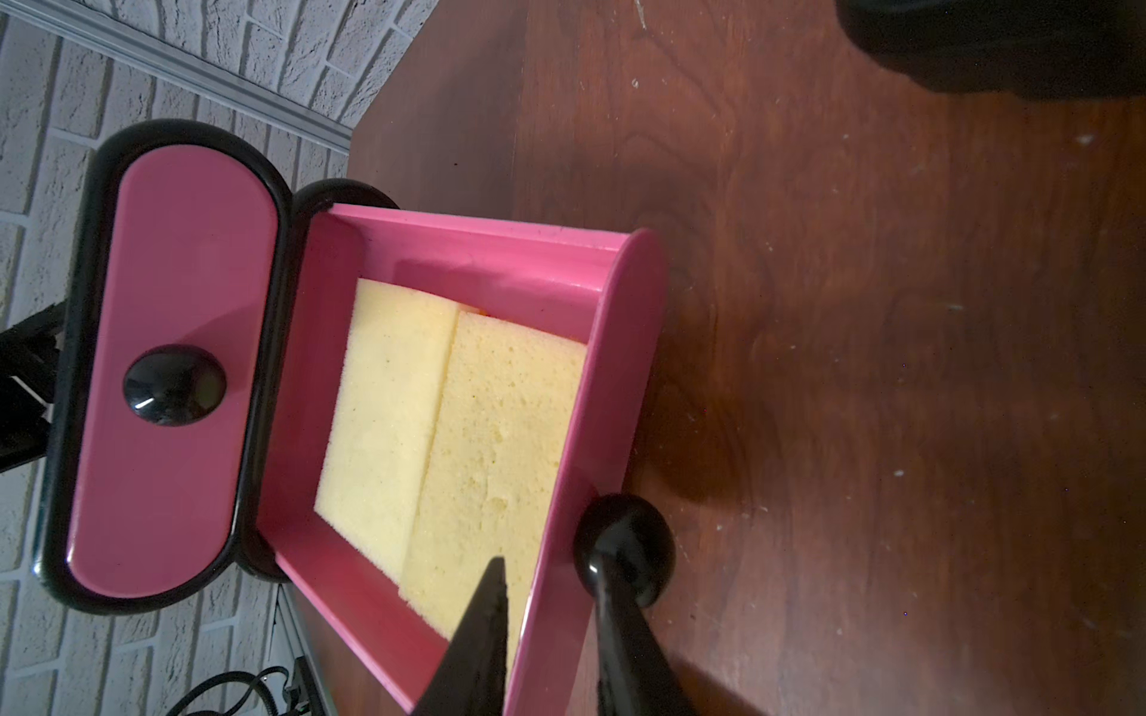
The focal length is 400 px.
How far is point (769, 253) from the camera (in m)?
0.13
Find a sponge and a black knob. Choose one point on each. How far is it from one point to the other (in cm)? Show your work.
Sponge: at (403, 321), depth ≈ 18.2 cm
Black knob: at (176, 379), depth ≈ 15.3 cm
Gap in the image plane ≈ 7.9 cm
Depth gap = 18.2 − 15.3 = 2.9 cm
Total distance = √(gap in the image plane² + depth gap²) = √(7.9² + 2.9²) = 8.4 cm
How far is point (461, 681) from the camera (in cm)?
6.1
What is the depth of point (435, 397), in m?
0.17
